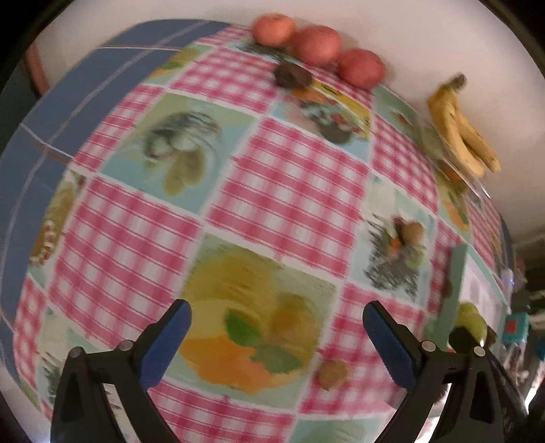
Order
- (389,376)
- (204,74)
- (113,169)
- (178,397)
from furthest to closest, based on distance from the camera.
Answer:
(204,74) > (389,376) > (113,169) > (178,397)

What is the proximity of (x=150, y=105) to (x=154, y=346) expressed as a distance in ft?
0.74

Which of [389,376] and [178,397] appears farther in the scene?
[389,376]

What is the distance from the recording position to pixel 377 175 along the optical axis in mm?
202

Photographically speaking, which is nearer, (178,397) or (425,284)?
(178,397)

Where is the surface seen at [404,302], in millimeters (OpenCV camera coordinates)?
(133, 64, 180)

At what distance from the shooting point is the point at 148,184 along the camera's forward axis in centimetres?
14.5

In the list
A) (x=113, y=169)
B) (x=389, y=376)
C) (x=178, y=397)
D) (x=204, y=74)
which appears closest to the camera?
(x=178, y=397)

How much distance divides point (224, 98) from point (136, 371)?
0.23 m

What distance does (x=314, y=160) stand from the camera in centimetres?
18.7

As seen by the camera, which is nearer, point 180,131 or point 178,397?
point 178,397

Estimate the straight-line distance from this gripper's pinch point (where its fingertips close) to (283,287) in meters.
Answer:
0.03

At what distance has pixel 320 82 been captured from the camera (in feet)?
0.73

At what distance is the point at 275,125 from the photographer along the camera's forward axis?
0.18 metres

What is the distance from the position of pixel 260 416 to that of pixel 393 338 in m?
0.13

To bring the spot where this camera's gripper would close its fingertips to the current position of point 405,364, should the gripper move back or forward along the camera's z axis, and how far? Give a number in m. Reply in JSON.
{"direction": "back", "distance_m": 0.071}

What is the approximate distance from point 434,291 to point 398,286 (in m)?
0.07

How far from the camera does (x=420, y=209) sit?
0.692 feet

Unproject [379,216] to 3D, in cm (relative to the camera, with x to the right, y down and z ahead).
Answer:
(10.5, -2.3, 19.3)

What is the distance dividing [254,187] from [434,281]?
0.23 metres

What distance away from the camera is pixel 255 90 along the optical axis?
0.19 metres

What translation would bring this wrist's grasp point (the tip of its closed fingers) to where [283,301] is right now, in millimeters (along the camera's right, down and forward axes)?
(6, 11, 22)

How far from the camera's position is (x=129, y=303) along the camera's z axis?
122 mm

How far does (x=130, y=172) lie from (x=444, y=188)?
1.321 feet

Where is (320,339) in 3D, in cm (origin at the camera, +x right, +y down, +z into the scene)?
(3.6, 8.0, 15.2)

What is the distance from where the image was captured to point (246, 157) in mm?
171

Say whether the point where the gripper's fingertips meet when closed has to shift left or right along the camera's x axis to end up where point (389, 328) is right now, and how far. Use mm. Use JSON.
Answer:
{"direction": "right", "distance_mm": 50}
